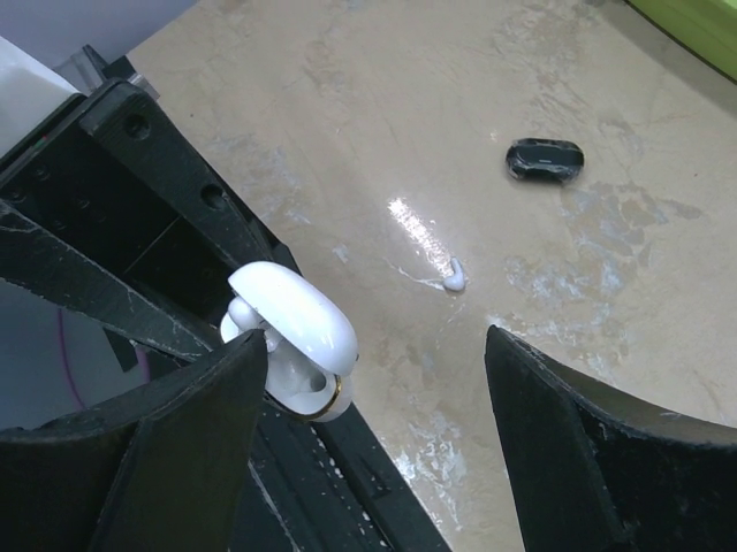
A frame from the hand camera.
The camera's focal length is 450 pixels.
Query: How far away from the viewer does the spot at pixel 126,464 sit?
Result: ~67 millimetres
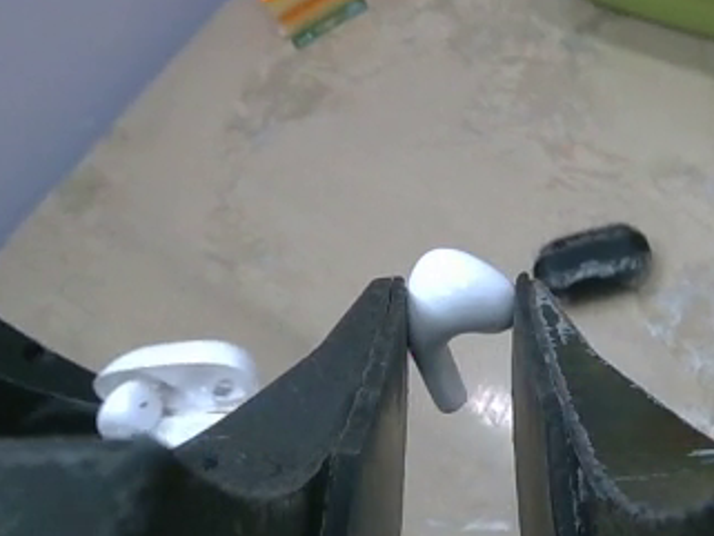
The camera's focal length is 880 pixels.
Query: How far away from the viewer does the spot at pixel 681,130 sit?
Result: ~515 millimetres
